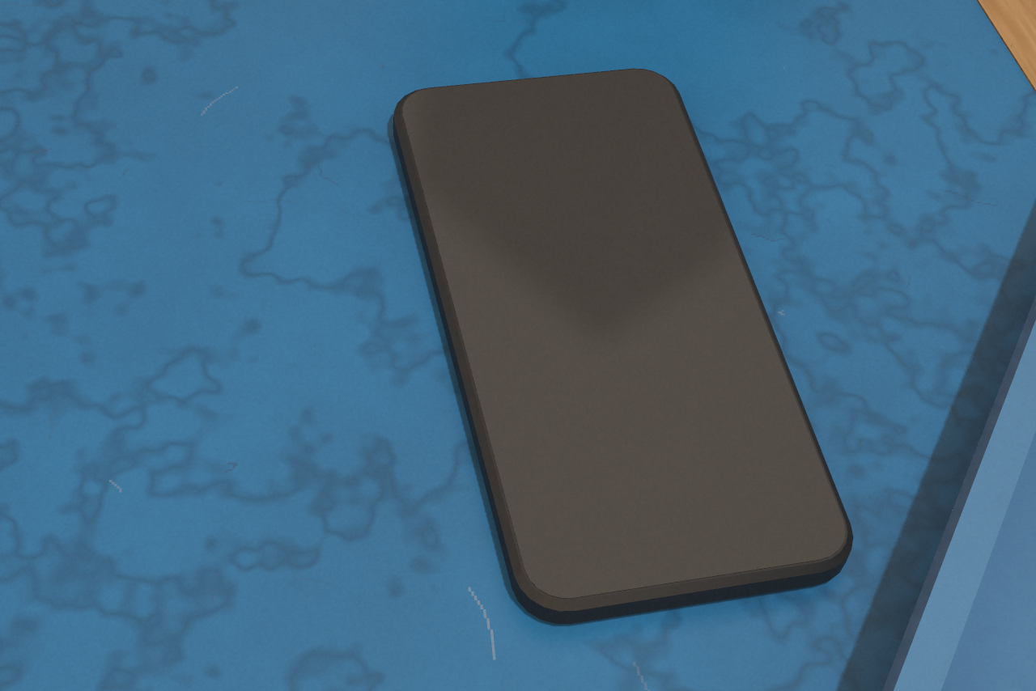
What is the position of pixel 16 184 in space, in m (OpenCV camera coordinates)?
(-0.116, -0.037, 0.435)

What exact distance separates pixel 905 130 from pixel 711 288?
0.277 ft

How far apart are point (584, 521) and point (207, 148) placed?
0.138 metres

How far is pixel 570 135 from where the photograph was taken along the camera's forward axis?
450 mm

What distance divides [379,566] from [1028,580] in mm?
134

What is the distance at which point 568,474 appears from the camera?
388mm

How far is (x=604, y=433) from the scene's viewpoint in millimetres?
395

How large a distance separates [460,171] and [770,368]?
88 millimetres

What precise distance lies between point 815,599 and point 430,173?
13.4 cm

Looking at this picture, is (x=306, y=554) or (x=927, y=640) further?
(x=306, y=554)

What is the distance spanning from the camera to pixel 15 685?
0.356 m

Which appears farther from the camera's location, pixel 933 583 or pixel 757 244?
pixel 757 244

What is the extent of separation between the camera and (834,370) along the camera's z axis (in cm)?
42.2

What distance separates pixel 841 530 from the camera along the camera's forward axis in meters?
0.386

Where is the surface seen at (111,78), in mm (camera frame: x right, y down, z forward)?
(-100, -65, 459)

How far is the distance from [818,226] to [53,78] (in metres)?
0.189

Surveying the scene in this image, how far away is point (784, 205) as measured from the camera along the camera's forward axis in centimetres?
45.3

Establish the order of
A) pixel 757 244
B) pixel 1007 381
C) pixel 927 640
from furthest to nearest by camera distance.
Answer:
pixel 757 244
pixel 1007 381
pixel 927 640

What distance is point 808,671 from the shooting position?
37.4 cm

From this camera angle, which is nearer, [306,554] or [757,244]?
[306,554]

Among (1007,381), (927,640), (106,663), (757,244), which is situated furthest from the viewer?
(757,244)

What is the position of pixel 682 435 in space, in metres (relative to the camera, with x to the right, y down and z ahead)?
(0.035, 0.019, 0.397)

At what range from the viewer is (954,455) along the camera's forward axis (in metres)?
0.411
